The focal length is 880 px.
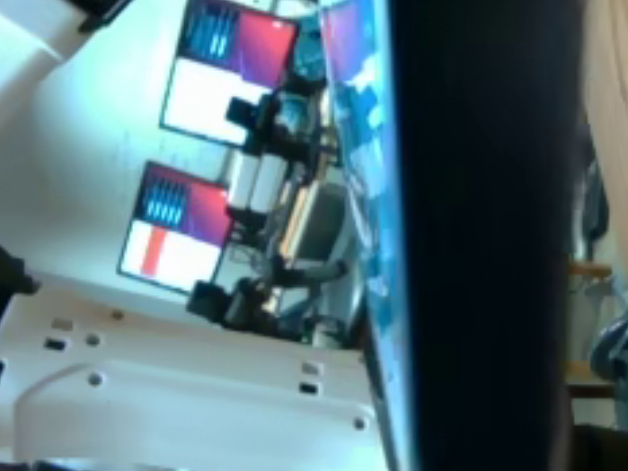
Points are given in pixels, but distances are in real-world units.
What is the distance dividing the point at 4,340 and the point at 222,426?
0.304 feet

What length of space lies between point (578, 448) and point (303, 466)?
13.8 cm

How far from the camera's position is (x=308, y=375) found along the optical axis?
15.38 inches

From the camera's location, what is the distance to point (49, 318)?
382 millimetres

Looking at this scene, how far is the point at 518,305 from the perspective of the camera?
74mm

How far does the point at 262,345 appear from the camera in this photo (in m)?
0.399

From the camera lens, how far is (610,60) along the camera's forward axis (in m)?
0.759

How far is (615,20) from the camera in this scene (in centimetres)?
77.7

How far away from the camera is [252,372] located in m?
0.384

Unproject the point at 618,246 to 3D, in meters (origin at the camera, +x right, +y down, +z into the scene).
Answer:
(0.235, 0.009, 0.650)

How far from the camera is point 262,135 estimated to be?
9.302 feet

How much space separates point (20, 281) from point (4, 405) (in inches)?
2.21

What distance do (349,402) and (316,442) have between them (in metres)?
0.022

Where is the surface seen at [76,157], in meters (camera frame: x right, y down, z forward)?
(-1.077, -0.365, 4.276)

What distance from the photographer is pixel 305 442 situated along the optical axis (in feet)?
1.256

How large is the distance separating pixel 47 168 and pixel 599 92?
12.657ft

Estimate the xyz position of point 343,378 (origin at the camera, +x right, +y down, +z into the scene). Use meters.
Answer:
(0.015, 0.064, 0.394)
